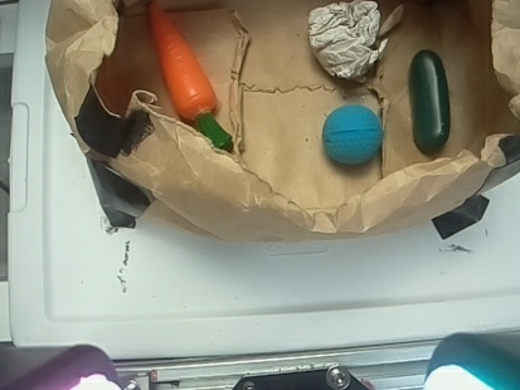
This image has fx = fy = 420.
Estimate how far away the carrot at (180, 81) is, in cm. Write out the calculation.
Actual size ≈ 2.9 cm
Edge pixels: (166, 87), (204, 72)
Size in the image = √((204 − 166)² + (87 − 72)²) = 41 px
Depth = focal length × actual size / size in the image = 420 × 2.9 / 41 = 29.7 cm
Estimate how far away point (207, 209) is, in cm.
18.6
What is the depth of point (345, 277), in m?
0.289
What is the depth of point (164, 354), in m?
0.285
